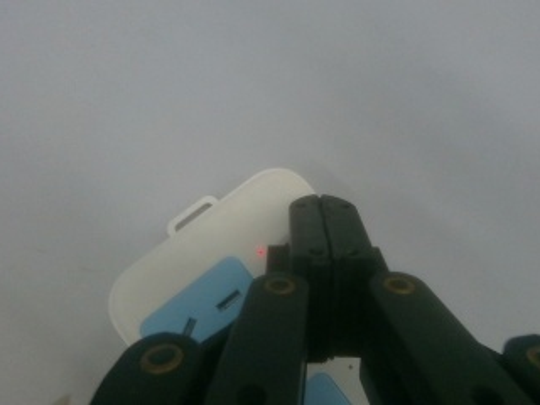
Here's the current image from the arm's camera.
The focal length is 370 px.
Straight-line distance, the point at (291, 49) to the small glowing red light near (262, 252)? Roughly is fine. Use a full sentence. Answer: The point at (291, 49) and the small glowing red light near (262, 252) are 9 cm apart.
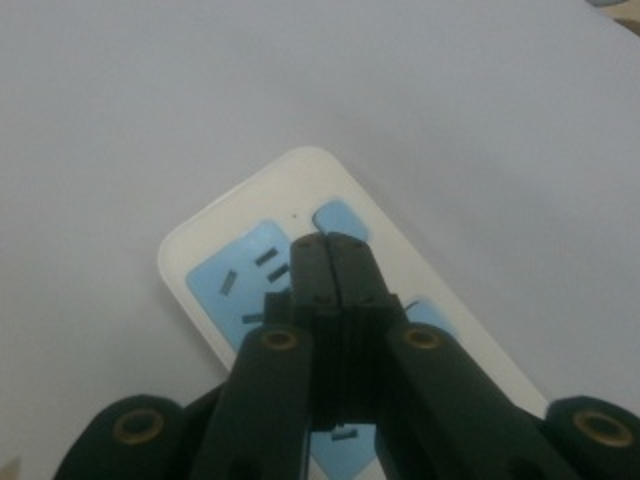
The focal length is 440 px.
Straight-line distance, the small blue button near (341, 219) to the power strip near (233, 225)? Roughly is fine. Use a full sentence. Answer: The small blue button near (341, 219) and the power strip near (233, 225) are 4 cm apart.
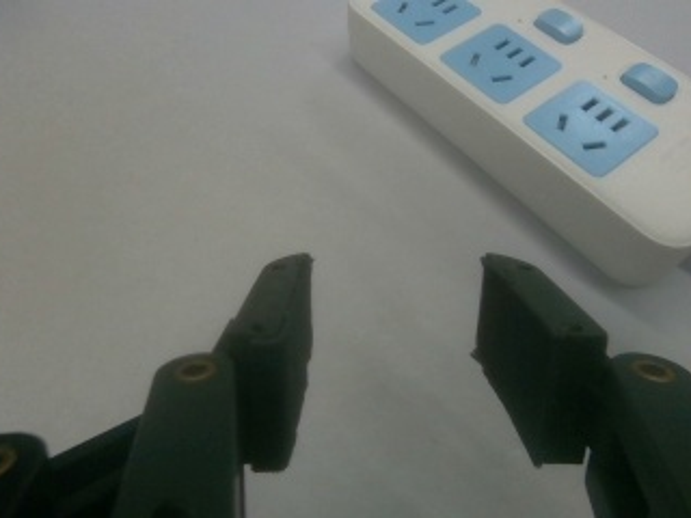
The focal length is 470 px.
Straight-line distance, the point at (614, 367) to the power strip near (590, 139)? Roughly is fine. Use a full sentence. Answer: The point at (614, 367) and the power strip near (590, 139) are 11 cm apart.
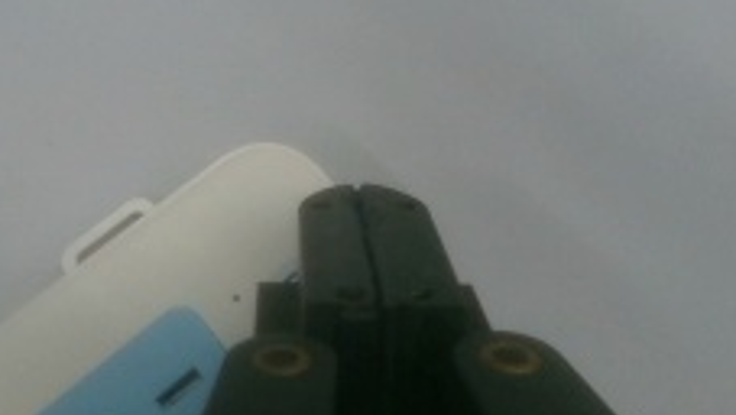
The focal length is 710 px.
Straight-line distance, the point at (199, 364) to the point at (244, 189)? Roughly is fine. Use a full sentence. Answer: The point at (199, 364) and the point at (244, 189) are 3 cm apart.
